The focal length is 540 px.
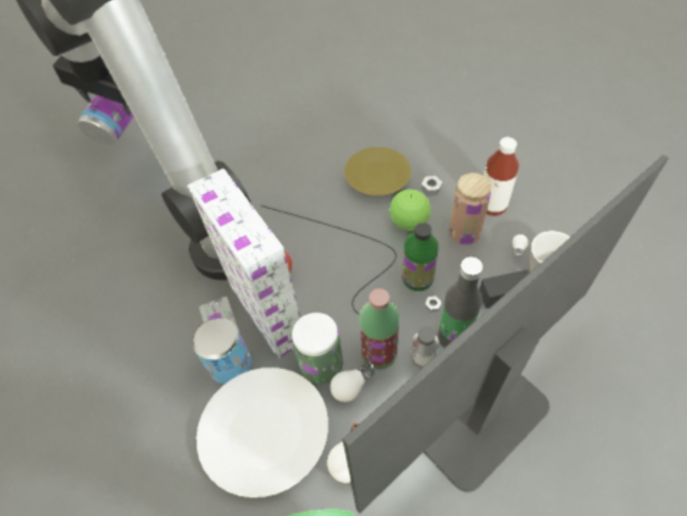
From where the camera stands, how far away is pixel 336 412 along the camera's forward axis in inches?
35.50

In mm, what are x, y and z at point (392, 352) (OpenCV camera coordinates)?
(84, 161, 904)

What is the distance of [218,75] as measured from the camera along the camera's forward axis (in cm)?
145.2

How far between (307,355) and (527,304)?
0.379 metres

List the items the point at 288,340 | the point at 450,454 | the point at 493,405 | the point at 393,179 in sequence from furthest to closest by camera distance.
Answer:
the point at 393,179 > the point at 288,340 > the point at 450,454 > the point at 493,405

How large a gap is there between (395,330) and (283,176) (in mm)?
530

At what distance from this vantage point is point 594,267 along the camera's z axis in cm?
75.8

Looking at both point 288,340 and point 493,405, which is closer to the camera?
point 493,405

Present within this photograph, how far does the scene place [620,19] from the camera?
1528 mm

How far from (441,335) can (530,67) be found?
2.858 ft

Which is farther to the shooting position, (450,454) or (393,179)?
(393,179)

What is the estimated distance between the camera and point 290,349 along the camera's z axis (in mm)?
967

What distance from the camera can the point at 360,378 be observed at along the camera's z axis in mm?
895

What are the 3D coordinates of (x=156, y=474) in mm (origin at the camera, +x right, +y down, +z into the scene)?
(-295, 344, 864)

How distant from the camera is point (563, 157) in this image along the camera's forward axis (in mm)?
1218

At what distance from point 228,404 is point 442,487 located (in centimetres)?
37.7

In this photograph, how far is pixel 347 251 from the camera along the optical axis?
43.16 inches
